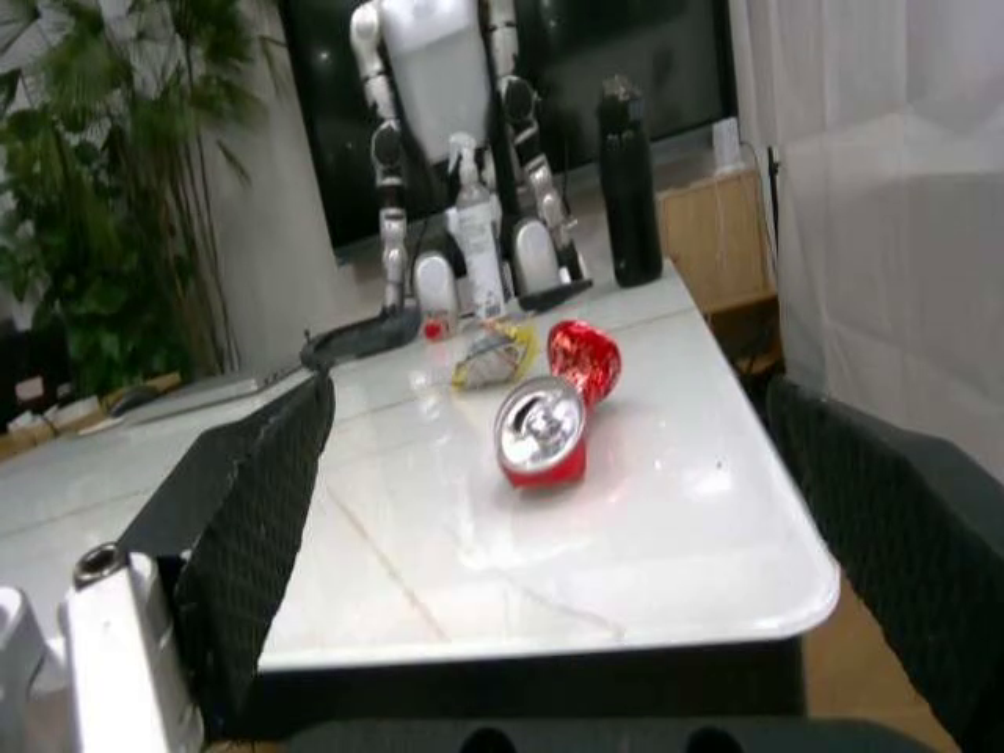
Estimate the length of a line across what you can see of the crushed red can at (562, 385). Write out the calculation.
True span ≈ 11.2 cm
Endpoints: (525, 486), (585, 323)
Span in the image = sqrt((585 - 525)^2 + (486 - 323)^2) = 174 px
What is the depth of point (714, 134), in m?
2.118
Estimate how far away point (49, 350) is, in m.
1.892
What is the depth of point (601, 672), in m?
0.188
